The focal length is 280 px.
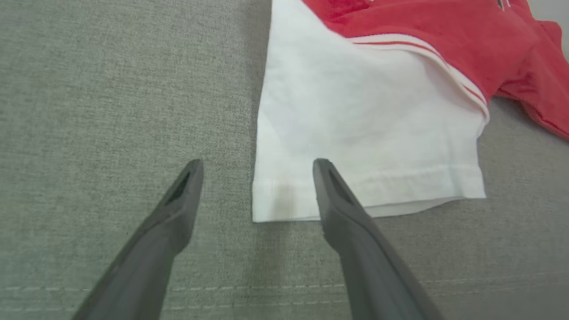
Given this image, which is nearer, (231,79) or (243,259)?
(243,259)

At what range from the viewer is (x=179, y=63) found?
12.5cm

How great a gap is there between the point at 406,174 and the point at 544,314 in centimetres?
11.6

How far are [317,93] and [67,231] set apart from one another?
0.111 meters

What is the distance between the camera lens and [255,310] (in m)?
0.102

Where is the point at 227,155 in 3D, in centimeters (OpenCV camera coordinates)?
(-2.5, -0.2, 11.7)

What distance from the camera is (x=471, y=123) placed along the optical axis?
0.154 m

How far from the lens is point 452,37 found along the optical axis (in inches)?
6.58

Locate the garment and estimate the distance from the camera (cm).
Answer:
[362, 109], 13.5 cm

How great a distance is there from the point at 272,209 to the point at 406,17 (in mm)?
134

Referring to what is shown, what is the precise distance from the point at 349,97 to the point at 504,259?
12.8 centimetres

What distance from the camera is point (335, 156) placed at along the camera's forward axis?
133 millimetres

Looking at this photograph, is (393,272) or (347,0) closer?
(393,272)

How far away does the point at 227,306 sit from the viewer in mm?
98

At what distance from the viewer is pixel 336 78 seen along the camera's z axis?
0.126 metres

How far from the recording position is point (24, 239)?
0.257ft

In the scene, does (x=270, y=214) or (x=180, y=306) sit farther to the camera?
(x=270, y=214)

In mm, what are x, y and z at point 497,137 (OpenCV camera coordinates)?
(142, -15, 196)
